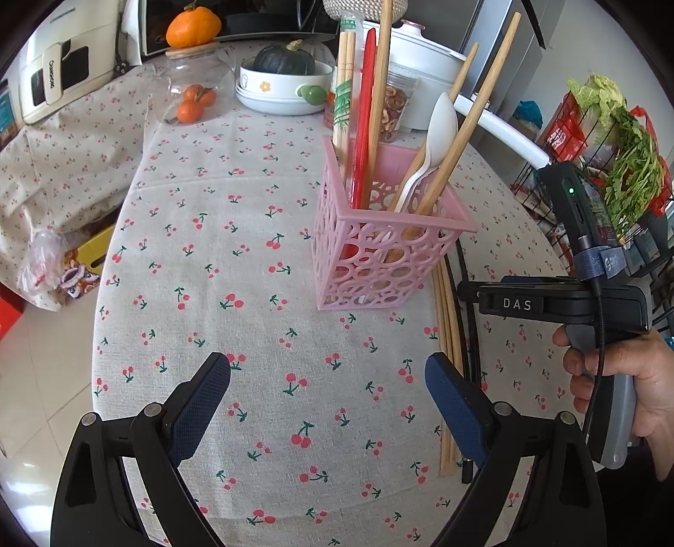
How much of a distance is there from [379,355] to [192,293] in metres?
0.148

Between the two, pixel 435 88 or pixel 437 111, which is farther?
pixel 435 88

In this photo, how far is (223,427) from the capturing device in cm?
13.5

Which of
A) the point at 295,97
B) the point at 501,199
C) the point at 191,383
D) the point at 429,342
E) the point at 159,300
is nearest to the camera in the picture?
the point at 191,383

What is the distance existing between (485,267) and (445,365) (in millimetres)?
206

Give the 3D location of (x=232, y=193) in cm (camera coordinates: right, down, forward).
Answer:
(-9.7, -9.0, 23.4)

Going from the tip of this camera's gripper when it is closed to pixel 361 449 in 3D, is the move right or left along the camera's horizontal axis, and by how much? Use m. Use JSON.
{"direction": "right", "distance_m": 0.021}

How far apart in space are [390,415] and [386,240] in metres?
0.118

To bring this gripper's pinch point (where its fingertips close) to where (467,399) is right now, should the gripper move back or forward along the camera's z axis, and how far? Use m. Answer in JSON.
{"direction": "back", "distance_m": 0.057}

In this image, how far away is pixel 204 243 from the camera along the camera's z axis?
201 millimetres

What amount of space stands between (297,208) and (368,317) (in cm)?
12.4

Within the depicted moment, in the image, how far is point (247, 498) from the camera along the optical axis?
0.112 meters

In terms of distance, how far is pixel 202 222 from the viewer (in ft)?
0.692

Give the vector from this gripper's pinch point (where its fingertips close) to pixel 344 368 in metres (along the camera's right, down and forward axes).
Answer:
(0.011, 0.023, 0.041)

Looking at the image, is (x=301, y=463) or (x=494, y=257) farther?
(x=494, y=257)

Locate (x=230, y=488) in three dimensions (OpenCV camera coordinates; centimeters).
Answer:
(-6.1, 12.7, 11.4)

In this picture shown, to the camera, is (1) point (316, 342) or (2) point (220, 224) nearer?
(1) point (316, 342)

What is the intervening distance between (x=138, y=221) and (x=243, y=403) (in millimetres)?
197

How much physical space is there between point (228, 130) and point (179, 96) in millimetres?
109

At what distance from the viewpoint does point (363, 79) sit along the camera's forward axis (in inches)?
4.75

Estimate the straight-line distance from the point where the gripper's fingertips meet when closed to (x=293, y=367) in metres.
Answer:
0.048

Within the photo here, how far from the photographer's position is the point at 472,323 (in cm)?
20.7

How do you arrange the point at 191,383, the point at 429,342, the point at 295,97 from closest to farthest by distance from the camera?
1. the point at 191,383
2. the point at 429,342
3. the point at 295,97

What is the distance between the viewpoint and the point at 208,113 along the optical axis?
1.028 ft

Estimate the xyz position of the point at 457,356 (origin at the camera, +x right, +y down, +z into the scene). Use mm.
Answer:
(103, 58, 184)

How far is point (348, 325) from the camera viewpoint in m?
0.189

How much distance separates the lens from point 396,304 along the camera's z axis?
198mm
